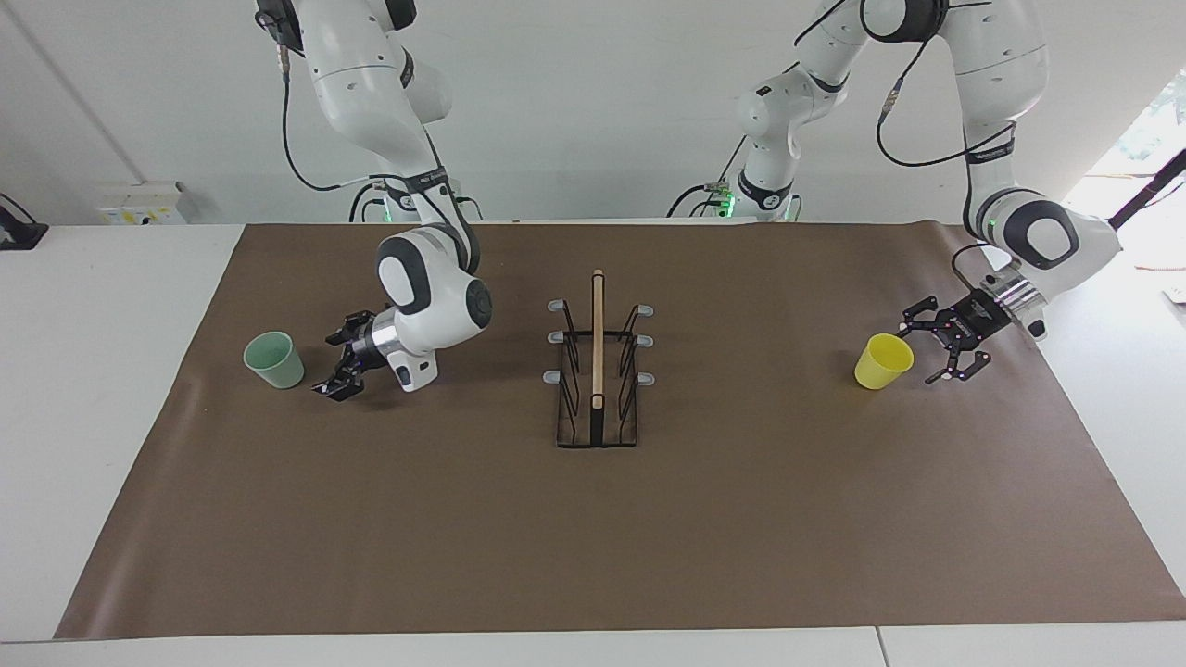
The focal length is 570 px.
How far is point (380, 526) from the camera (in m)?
0.862
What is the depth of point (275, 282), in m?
1.134
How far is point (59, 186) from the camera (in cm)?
182.6
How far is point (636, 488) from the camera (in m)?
0.905
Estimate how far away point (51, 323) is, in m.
1.060
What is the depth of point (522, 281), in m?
1.150
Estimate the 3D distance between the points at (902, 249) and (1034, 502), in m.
0.552
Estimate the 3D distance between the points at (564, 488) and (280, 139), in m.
1.503
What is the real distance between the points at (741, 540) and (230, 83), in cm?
176.2
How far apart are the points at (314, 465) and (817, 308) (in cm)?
95.0
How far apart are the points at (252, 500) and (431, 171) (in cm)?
57.7
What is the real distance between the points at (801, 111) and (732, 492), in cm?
74.7
